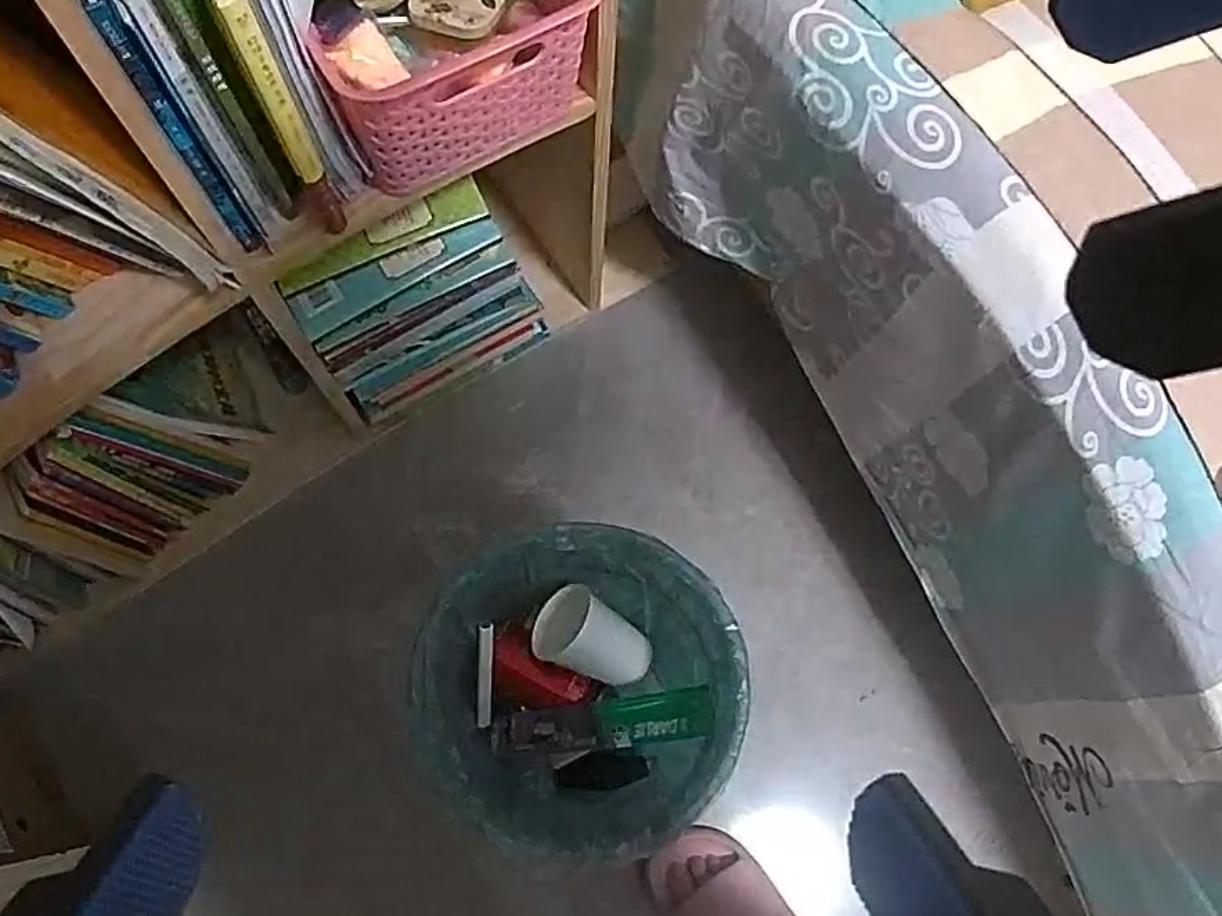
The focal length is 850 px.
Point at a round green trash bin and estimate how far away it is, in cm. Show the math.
Pixel: (438, 702)
Edge pixels: (408, 680), (749, 704)
Apparent size = sqrt((749 - 408)^2 + (704 - 680)^2) = 342 px
Physical size ≈ 24.6 cm
Distance = focal length * physical size / apparent size = 850 * 24.6 / 342 = 61.1 cm
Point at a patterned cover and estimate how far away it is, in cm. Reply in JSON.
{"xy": [1145, 466], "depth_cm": 42.2}
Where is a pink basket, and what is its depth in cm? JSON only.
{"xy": [465, 65], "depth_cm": 41.8}
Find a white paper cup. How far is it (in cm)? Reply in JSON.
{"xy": [591, 633], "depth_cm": 67.9}
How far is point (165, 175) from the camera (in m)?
0.406
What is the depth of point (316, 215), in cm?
53.8
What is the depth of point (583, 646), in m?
0.683
